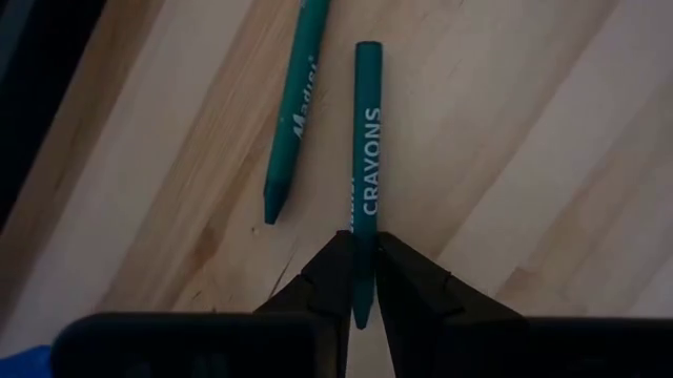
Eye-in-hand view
Aligning the claw with the green crayon at (x=300, y=80) in the gripper frame takes 2.1 centimeters left and 5.2 centimeters up.
